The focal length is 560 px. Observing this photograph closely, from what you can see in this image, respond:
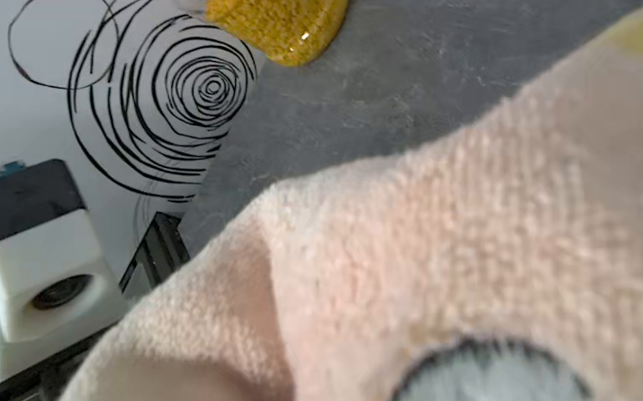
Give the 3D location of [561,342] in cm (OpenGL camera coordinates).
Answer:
(2.4, -1.3, -5.6)

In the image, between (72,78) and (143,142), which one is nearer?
(72,78)

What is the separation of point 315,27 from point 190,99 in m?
0.256

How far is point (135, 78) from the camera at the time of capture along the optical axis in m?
0.740

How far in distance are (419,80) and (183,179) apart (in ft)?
1.464

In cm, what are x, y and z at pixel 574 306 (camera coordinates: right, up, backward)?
(2.5, -0.9, -5.6)

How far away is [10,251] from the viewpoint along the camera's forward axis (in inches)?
7.64

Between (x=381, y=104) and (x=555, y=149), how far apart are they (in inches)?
18.63

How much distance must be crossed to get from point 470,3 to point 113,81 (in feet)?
1.555

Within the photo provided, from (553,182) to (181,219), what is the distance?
2.466ft

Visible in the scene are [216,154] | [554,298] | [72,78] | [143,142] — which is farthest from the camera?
[216,154]

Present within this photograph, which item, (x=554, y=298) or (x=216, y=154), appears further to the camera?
(x=216, y=154)

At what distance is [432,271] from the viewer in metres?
0.065

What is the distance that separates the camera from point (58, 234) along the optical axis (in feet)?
0.659

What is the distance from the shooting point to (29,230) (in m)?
0.199

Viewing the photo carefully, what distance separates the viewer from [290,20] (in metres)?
0.589

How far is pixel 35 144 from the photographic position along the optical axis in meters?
0.727

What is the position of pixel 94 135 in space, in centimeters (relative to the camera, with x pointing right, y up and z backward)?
(-28.8, 8.4, -75.3)

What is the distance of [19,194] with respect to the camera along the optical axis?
20.4cm

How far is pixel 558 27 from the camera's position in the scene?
391 millimetres

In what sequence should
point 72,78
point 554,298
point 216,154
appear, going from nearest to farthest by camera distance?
point 554,298, point 72,78, point 216,154

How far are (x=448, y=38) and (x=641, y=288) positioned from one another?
1.497 ft

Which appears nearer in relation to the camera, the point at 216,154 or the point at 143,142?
the point at 143,142
